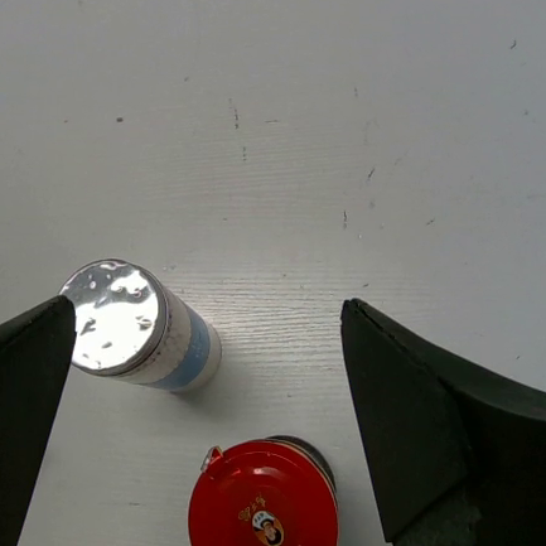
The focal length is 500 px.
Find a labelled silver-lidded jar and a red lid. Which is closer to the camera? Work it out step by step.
Labelled silver-lidded jar: at (140, 337), depth ≈ 23.6 cm
Red lid: at (260, 494), depth ≈ 21.1 cm
Compare the depths: 21.1 < 23.6
Answer: red lid
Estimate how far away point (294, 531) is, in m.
0.206
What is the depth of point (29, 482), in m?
0.116
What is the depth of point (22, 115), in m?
0.486
